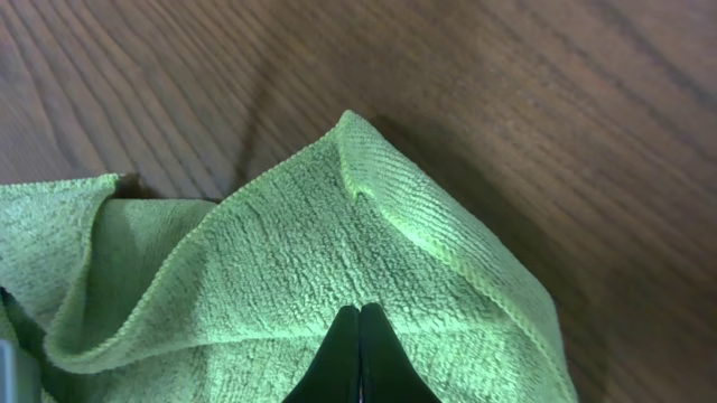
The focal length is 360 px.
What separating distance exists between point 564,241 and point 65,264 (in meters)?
0.210

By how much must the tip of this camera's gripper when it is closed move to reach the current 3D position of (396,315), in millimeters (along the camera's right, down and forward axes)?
(15, 7, 36)

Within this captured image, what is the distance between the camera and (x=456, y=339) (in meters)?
0.135

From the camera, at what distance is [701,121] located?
0.128m

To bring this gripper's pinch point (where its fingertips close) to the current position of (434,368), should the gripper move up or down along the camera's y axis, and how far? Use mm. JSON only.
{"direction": "down", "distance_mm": 30}

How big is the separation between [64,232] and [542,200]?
8.14 inches

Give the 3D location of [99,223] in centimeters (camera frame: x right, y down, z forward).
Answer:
(-11.9, 1.1, 16.8)

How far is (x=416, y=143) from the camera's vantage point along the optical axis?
154 millimetres

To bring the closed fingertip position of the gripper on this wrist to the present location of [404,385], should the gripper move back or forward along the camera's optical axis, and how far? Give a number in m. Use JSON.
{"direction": "back", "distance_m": 0.038}

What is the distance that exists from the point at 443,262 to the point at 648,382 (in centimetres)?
8.2

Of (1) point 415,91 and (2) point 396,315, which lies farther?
(1) point 415,91

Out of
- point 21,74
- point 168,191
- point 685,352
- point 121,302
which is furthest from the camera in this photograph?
point 21,74

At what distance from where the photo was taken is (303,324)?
0.138 meters

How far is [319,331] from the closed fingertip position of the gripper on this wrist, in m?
0.048

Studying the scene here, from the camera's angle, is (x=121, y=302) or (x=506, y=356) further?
(x=121, y=302)

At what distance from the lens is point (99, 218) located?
16.8 cm

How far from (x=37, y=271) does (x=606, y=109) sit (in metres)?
0.247

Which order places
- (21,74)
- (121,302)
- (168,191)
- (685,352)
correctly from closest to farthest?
(685,352)
(121,302)
(168,191)
(21,74)

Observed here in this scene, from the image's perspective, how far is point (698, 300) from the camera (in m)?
0.124

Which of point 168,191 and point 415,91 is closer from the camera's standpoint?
point 415,91

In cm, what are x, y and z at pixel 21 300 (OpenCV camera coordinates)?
(-14.6, 4.4, 15.7)

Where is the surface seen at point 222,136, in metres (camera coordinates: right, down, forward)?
(-0.066, -0.032, 0.180)

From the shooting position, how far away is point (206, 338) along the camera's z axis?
0.146 meters

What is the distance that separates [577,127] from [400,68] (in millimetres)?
75

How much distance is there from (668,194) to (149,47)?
249 mm

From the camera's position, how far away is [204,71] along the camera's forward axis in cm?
18.6

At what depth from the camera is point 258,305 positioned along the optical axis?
0.142 m
